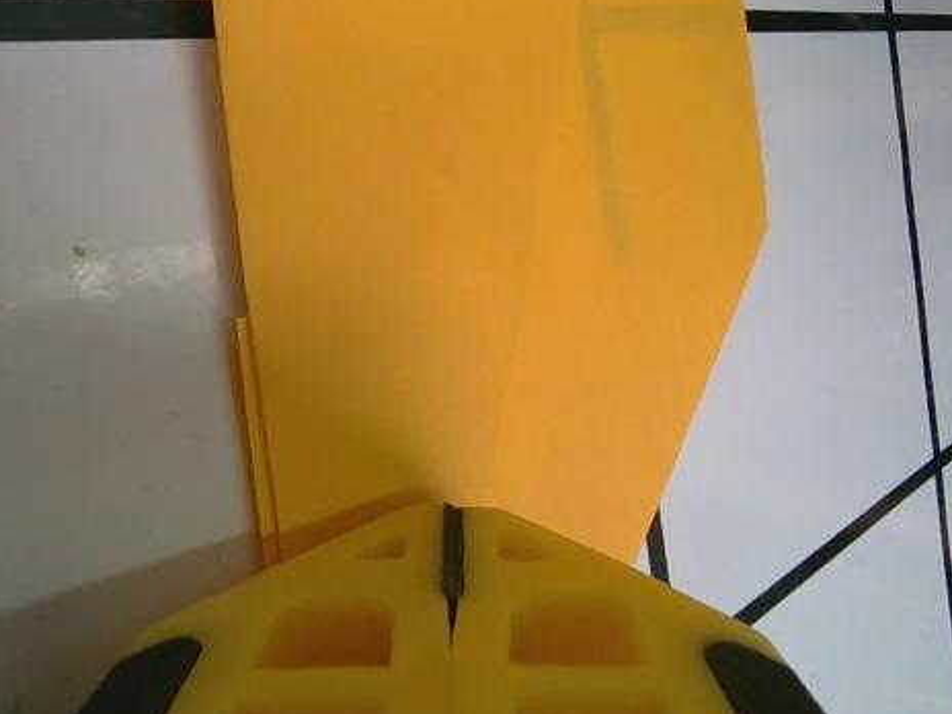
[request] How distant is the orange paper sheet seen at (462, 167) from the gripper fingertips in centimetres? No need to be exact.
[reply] Roughly 5 cm
